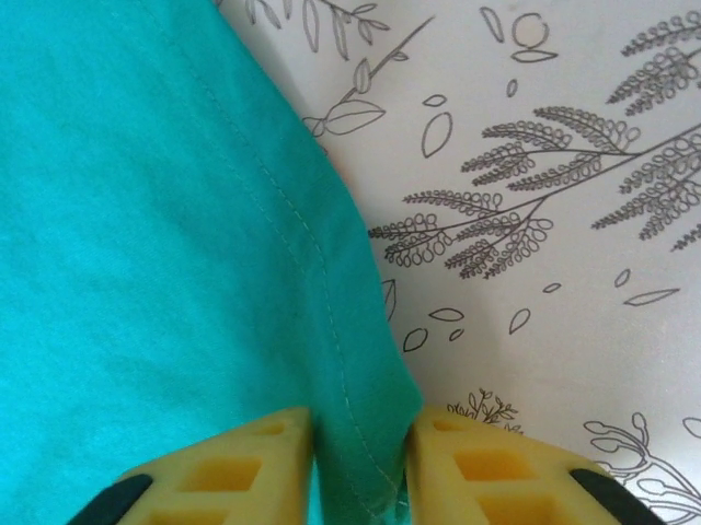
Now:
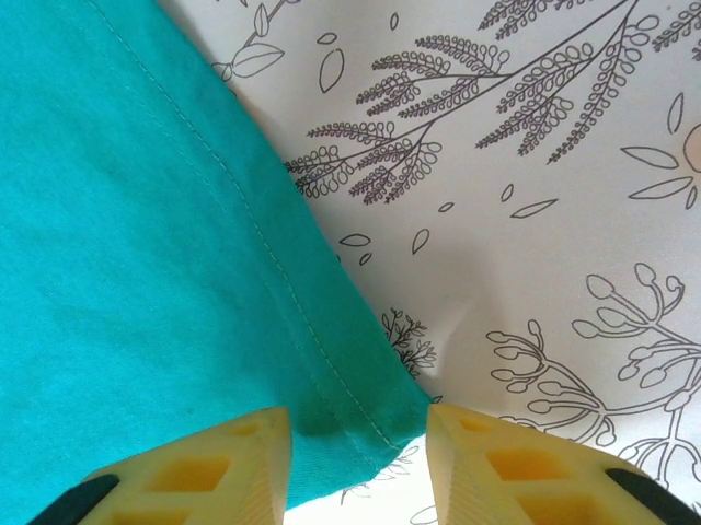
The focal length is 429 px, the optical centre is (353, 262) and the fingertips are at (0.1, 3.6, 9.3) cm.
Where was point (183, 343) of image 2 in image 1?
[244, 407]
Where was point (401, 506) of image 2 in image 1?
out of view
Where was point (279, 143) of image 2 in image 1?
[368, 207]
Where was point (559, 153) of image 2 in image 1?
[686, 241]
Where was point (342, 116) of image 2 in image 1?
[444, 183]
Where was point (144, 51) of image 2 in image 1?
[229, 100]
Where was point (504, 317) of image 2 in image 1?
[606, 408]
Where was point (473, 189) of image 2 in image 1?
[584, 272]
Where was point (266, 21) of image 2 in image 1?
[368, 77]
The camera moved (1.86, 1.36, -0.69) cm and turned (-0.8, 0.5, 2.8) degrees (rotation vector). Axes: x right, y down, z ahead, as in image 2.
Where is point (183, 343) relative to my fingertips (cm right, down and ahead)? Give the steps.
Match in image 1: (244, 407)
Lens distortion: small
With the camera's turn undone = (244, 407) rotated by (0.8, -0.5, -2.8) degrees = (248, 406)
Shift in x = 248 - 183 = 65 px
Pixels from centre = 248 - 353 = -105 px
Depth = (focal length × move right - pixels from centre × move ahead) / shift = (429 × 1.86 - (-105) × (-0.69)) / 65 = (797.94 - 72.45) / 65 = 725.49 / 65 = 11.2 cm
Right of the camera = (x - centre x) × depth / focal length = (183 - 353) × 11.2 / 429 = -4.4 cm
Down from the camera = (y - centre y) × depth / focal length = (343 - 262) × 11.2 / 429 = 2.1 cm
From the fingertips = (right, down, depth) - fingertips = (-4.4, 2.1, 11.2) - (0.1, 3.6, 9.3) = (-4.5, -1.5, 1.9) cm
Would the fingertips close on that exact spot? no
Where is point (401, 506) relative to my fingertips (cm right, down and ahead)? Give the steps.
Match in image 1: out of view, so can't triangulate
Depth ≈ 10.8 cm
Right of the camera = (x - centre x) × depth / focal length = (401 - 353) × 10.8 / 429 = 1.2 cm
Down from the camera = (y - centre y) × depth / focal length = (506 - 262) × 10.8 / 429 = 6.1 cm
From the fingertips = (right, down, depth) - fingertips = (1.2, 6.1, 10.8) - (0.1, 3.6, 9.3) = (1.1, 2.5, 1.5) cm
Would the fingertips close on that exact spot? no
